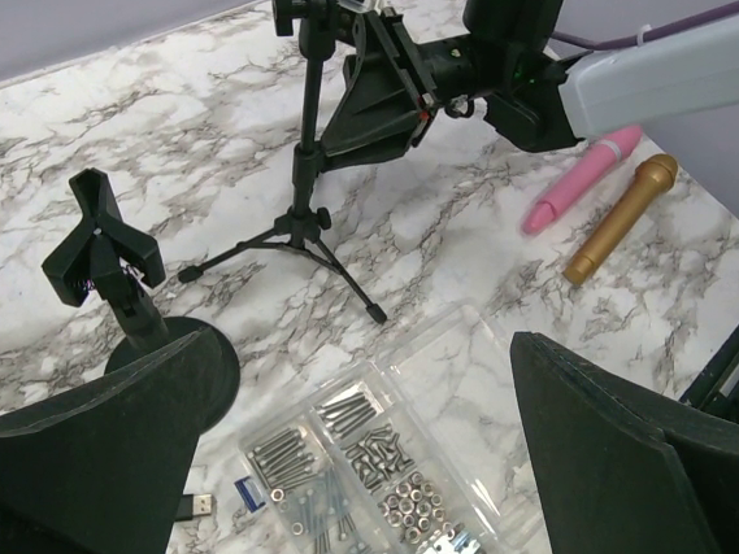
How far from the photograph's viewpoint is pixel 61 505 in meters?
0.079

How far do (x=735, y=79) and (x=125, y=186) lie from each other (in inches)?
20.70

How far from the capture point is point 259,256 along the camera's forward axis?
0.514 m

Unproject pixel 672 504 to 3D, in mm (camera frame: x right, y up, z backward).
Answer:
(42, -31, -67)

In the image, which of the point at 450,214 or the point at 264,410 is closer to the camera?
the point at 264,410

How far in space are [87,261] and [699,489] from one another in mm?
265

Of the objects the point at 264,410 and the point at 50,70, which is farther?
the point at 50,70

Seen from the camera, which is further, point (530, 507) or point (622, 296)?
point (622, 296)

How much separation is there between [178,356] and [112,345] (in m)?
0.372

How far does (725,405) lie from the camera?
525 mm

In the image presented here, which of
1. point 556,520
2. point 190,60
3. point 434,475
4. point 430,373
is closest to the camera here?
point 556,520

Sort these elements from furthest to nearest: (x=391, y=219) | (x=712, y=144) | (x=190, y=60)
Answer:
(x=712, y=144) → (x=190, y=60) → (x=391, y=219)

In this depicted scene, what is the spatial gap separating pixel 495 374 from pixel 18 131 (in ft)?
1.780

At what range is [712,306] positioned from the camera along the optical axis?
23.22 inches

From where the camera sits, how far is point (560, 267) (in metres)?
0.574

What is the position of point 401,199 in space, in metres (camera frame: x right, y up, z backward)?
(0.037, 0.088, -0.578)

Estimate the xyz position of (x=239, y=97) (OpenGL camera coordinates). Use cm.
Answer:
(-15.2, 20.9, -60.1)

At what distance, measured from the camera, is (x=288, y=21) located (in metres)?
0.286

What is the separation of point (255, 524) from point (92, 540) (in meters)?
0.357

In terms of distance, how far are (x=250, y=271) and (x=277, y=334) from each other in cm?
7.0

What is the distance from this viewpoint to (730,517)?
0.057 m

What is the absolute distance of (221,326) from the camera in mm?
474

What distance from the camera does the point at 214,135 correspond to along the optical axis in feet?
1.872
